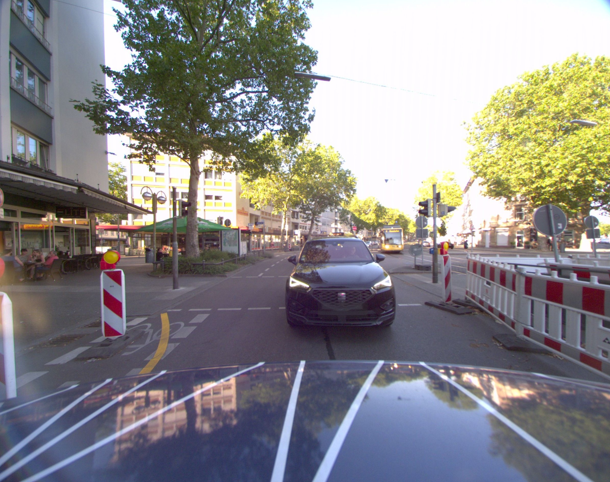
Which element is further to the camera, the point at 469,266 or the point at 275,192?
the point at 275,192

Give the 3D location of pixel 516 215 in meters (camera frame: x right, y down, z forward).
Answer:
(35.56, -4.31, 39.37)

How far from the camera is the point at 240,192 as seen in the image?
33.6m

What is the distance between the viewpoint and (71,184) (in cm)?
820

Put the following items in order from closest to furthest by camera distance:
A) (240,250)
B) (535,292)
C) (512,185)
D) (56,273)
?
(535,292), (56,273), (240,250), (512,185)

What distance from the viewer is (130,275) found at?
1154 centimetres

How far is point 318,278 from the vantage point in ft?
12.4

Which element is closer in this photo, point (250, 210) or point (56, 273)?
point (56, 273)

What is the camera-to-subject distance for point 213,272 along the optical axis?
33.4 ft

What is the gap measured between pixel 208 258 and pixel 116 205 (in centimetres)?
537

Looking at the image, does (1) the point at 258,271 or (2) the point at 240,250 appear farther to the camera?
(2) the point at 240,250

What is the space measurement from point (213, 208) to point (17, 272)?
78.5 ft

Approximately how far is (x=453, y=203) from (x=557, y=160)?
23.3m

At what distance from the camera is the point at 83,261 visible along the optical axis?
39.7 ft

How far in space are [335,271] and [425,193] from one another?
5927 centimetres

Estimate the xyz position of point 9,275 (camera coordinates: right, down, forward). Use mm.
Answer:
(-10192, 1186, 7880)

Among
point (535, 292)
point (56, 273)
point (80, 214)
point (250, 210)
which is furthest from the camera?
point (250, 210)

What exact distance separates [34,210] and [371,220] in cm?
6891

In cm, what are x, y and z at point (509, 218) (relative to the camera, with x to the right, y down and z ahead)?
(3495, -381, 4007)

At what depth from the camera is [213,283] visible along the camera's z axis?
9.28 metres

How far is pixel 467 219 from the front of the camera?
67.0m

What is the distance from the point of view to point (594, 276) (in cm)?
468

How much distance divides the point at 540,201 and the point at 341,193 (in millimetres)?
29954
